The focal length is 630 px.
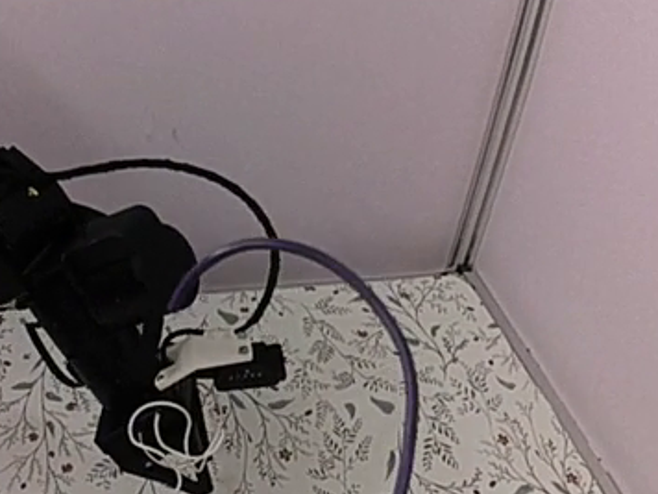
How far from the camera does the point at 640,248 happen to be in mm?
618

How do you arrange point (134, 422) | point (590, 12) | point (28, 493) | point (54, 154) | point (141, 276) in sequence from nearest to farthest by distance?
point (141, 276), point (134, 422), point (28, 493), point (590, 12), point (54, 154)

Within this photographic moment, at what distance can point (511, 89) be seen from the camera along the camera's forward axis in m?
0.813

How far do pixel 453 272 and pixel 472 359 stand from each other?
228 mm

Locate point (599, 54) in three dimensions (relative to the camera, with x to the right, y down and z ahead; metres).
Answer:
(0.309, -0.225, 0.658)

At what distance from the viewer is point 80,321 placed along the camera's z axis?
401 mm

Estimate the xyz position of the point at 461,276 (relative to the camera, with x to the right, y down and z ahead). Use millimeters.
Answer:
(199, 44, 935)

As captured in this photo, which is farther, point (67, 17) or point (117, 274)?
point (67, 17)

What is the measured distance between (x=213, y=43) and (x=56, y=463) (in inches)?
19.13

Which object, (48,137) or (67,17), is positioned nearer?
(67,17)

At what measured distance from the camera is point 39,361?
675mm

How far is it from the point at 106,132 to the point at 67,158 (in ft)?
0.194

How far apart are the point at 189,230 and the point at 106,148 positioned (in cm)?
16.2

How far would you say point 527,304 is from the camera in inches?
32.38

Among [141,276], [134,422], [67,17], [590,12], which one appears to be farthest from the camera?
[590,12]

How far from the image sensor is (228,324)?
0.775 meters

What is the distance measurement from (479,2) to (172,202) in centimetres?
46.7

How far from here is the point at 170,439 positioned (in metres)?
0.426

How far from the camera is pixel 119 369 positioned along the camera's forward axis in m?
0.421

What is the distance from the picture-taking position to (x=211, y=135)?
75.8cm

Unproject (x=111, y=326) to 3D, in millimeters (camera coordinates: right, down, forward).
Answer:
(-140, 50, 386)

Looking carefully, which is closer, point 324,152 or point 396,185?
point 324,152

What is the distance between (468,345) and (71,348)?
0.536 metres
